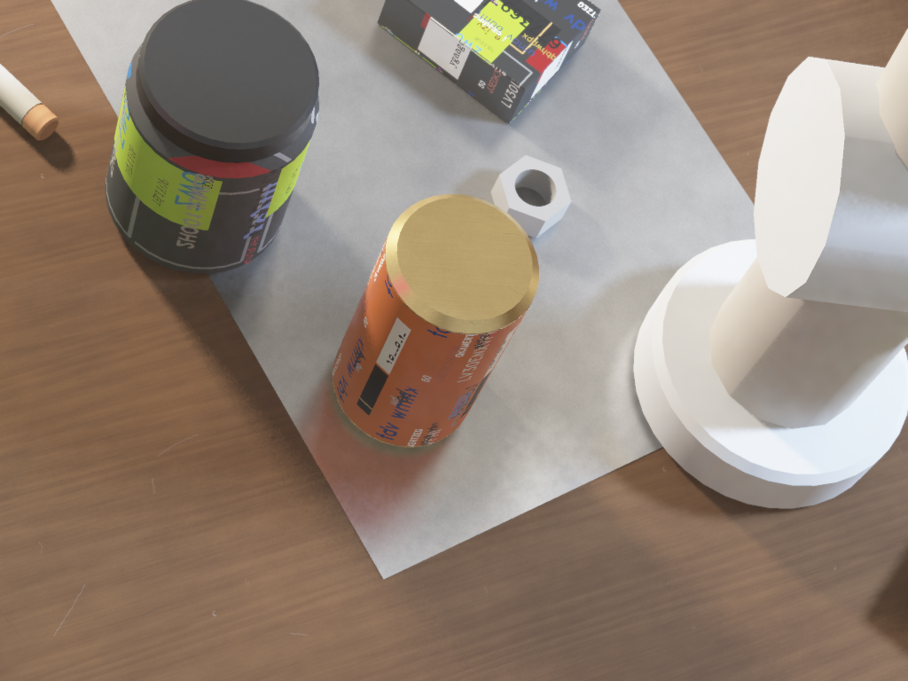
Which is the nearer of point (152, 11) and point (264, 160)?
point (264, 160)

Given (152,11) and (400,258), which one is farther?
(152,11)

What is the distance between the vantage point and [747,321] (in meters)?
1.01

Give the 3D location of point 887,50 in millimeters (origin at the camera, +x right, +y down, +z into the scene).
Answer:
(230, -154, 1209)

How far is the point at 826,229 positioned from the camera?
88.3 cm

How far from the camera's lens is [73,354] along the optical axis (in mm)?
1015

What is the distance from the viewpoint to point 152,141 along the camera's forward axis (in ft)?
3.17

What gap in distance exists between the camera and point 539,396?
106.2 centimetres

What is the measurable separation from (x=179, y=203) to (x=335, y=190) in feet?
0.38

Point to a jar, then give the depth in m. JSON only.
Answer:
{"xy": [211, 135], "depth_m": 0.952}

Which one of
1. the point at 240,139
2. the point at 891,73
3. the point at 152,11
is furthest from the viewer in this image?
the point at 152,11

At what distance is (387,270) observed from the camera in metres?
0.94

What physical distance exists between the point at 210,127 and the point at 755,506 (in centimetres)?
31.4

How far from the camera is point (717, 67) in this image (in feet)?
3.86

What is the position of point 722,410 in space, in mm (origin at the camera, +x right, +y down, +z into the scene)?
(123, 32, 1041)

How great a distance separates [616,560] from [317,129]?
0.836ft

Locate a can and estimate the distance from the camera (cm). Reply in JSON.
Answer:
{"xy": [434, 319], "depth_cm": 92.8}

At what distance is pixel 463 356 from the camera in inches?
37.40

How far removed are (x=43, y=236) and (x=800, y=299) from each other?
34.3 cm
